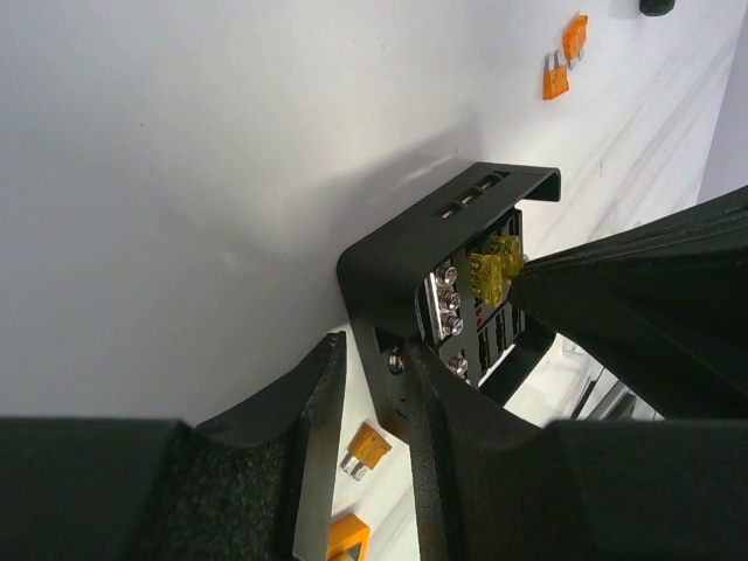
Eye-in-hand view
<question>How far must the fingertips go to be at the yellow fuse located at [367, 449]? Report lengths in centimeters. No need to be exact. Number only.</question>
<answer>5</answer>
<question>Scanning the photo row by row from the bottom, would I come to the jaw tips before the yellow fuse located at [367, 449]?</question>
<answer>no</answer>
